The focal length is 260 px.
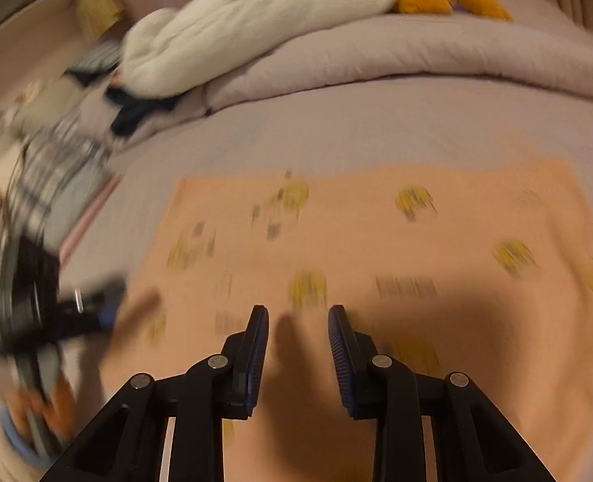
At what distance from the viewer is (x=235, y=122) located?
0.42m

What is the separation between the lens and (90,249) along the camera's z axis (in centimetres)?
39.6

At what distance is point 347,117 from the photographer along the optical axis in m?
0.31

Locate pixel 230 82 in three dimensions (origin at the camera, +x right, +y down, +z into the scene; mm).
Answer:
(-112, -269, 375)

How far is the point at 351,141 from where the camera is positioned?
0.28m

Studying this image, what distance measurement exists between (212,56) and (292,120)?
0.16 metres

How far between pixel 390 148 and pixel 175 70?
352 millimetres

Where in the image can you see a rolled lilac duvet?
(382, 57)

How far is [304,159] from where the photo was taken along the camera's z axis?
11.29 inches

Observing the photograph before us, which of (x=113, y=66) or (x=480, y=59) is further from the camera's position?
(x=113, y=66)

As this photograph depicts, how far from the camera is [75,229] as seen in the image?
395 mm

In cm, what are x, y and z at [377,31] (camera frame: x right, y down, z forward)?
(11.9, -31.3, 28.2)

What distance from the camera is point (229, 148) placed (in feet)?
1.23

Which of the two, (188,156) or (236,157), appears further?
(188,156)

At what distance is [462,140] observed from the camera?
0.716 ft

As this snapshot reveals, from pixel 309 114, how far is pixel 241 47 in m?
0.15

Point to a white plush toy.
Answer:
[255,12]

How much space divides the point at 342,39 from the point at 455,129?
0.22 metres

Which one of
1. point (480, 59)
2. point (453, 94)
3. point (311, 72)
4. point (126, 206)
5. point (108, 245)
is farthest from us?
point (126, 206)
